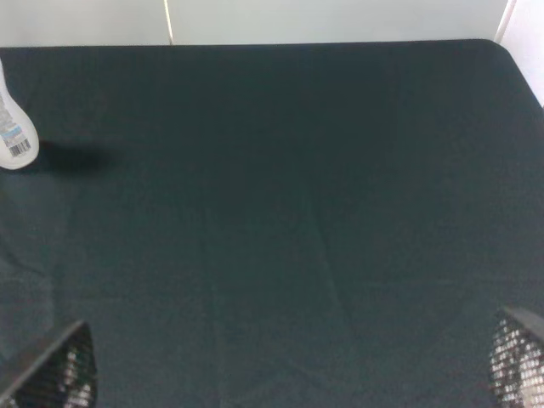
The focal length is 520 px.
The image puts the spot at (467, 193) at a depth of 18.9 in.
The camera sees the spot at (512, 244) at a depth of 17.5 in.
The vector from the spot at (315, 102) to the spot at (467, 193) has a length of 7.4 in.
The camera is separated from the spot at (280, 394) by 13.9 in.
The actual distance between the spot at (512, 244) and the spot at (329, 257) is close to 6.2 in.
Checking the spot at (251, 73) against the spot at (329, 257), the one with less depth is the spot at (329, 257).
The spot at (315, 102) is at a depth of 22.2 in.
